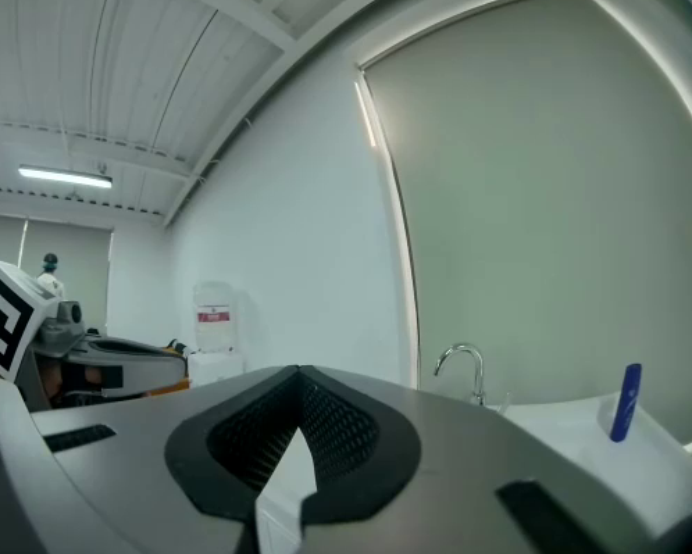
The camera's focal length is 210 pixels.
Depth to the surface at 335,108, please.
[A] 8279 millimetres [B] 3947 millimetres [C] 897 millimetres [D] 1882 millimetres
[C] 897 millimetres
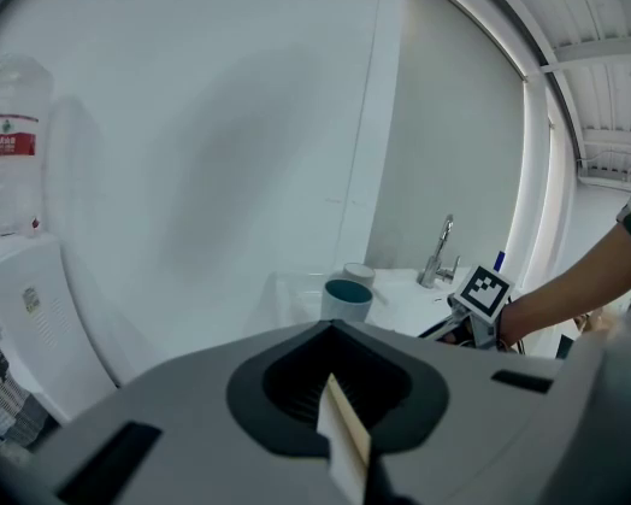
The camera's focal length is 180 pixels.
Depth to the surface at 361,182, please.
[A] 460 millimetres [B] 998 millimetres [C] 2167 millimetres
[A] 460 millimetres
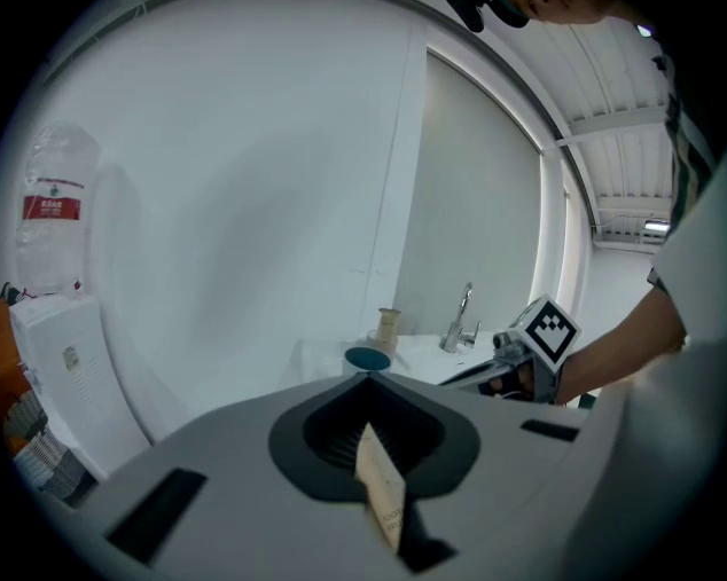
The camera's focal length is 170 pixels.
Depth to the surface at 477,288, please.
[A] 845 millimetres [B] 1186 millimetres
[A] 845 millimetres
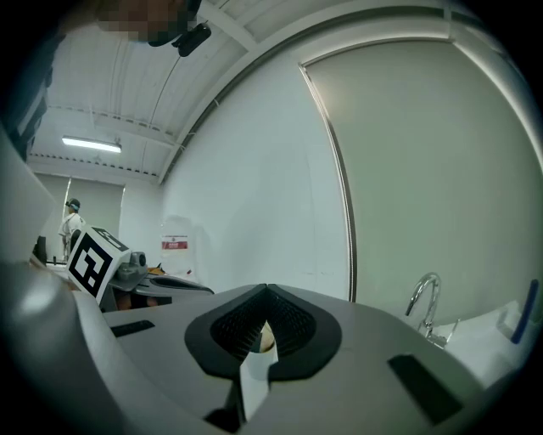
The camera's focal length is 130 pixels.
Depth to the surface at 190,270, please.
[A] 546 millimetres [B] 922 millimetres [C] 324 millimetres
[B] 922 millimetres
